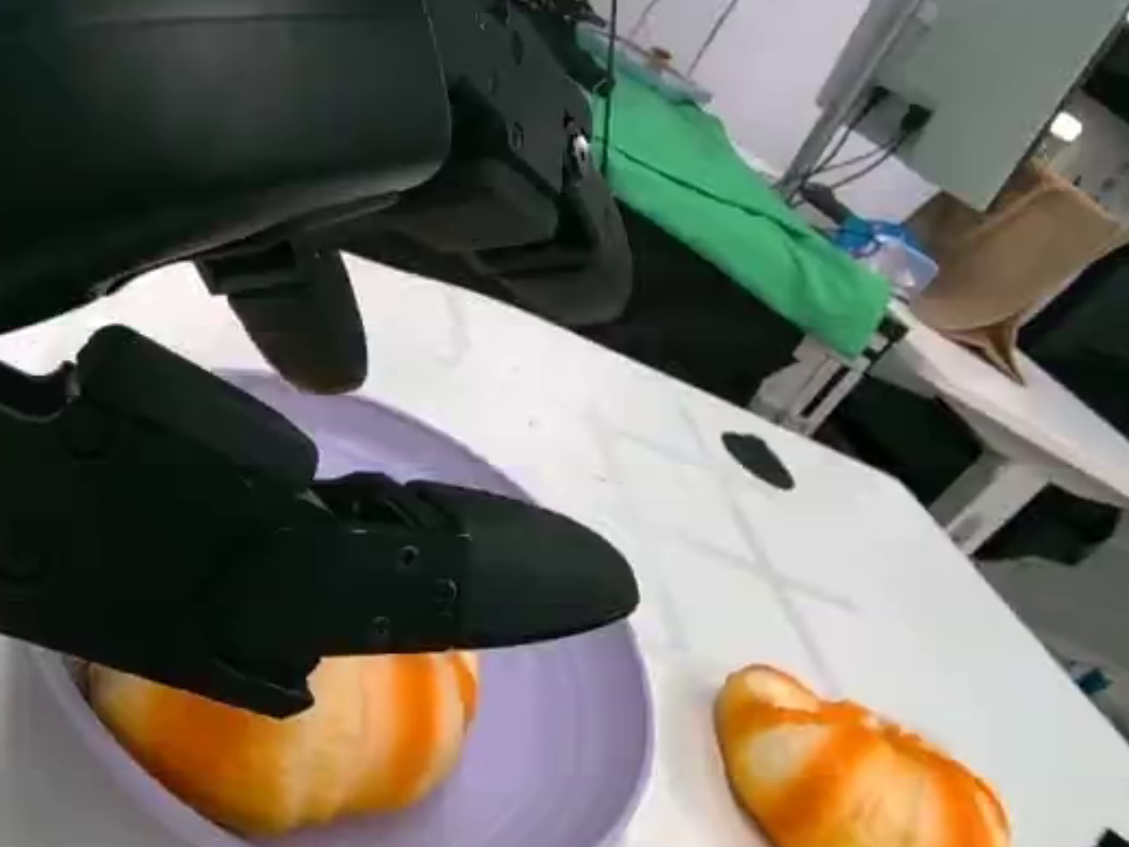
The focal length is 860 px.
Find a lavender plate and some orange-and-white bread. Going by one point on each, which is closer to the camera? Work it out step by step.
Lavender plate: pixel (543, 791), depth ≈ 25.1 cm
Orange-and-white bread: pixel (378, 741), depth ≈ 19.8 cm
Depths: 19.8 < 25.1
Answer: orange-and-white bread
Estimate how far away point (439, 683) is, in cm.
21.0
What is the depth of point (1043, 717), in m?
0.474
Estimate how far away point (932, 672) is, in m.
0.453
